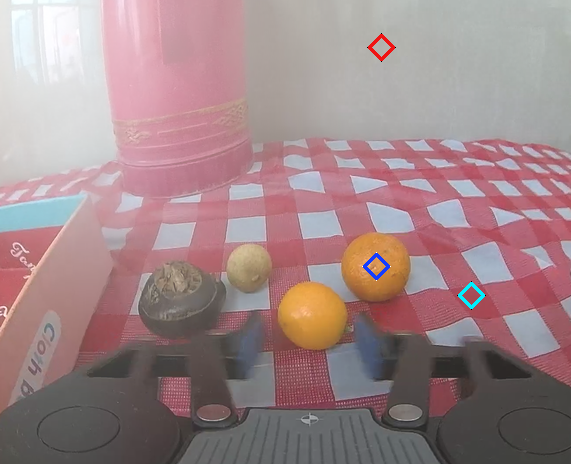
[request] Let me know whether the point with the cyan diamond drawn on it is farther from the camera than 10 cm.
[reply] Yes
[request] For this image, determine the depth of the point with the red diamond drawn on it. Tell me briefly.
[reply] The point with the red diamond drawn on it sits about 36.7 cm away.
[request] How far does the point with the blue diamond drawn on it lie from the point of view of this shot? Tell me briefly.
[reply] Maybe 16.3 cm.
